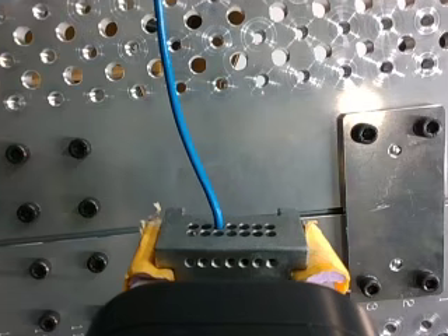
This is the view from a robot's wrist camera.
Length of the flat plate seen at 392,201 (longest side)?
Approximately 3.9 in.
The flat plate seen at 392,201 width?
My estimate is 2.0 in.
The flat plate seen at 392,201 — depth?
Looks like 8.4 in.
